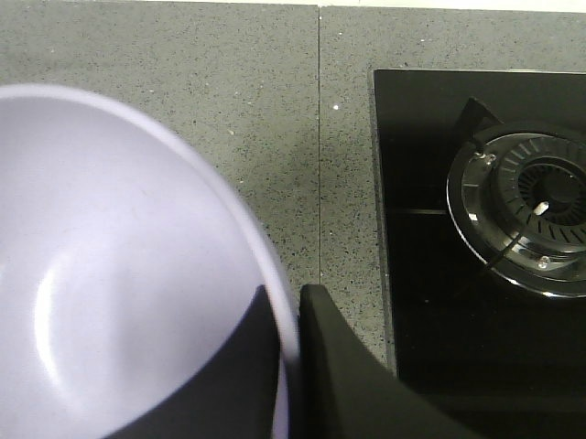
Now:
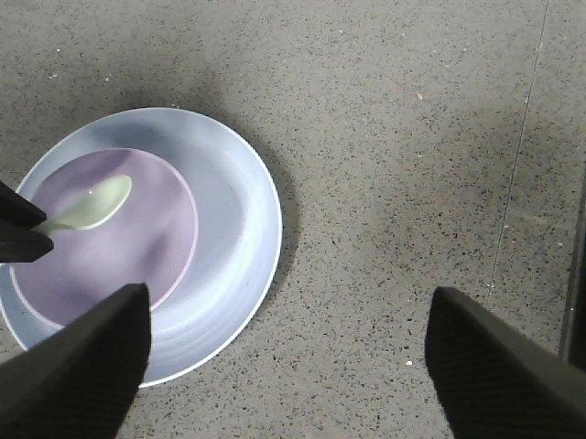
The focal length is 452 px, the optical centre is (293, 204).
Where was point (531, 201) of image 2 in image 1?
[337, 197]
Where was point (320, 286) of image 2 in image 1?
hidden
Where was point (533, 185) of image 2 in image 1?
[336, 183]
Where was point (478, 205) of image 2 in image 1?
[297, 210]
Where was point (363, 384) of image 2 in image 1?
hidden
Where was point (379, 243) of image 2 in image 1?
hidden
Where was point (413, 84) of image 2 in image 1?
[224, 123]
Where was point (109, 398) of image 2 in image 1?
on the gripper
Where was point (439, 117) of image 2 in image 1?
[251, 146]
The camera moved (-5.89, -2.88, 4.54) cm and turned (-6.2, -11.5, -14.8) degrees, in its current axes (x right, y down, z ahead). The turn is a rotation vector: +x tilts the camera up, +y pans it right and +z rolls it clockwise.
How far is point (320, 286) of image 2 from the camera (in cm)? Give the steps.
Match in image 1: hidden, so can't triangulate
Estimated depth ≈ 35.7 cm
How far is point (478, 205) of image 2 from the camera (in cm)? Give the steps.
Match in image 1: (297, 210)
Lens distortion: small
Corrected for the turn = (297, 210) rotated by (6.2, 11.5, 14.8) degrees = (393, 174)
Disparity in x = 393 - 478 = -85 px
Pixels from centre = 393 - 293 = 100 px
Depth = (focal length · move right - pixels from centre · move ahead) / disparity = (452 · (-5.89) - 100 · 4.54) / (-85) = (-2662.28 - 454) / (-85) = -3116.28 / (-85) = 36.7 cm
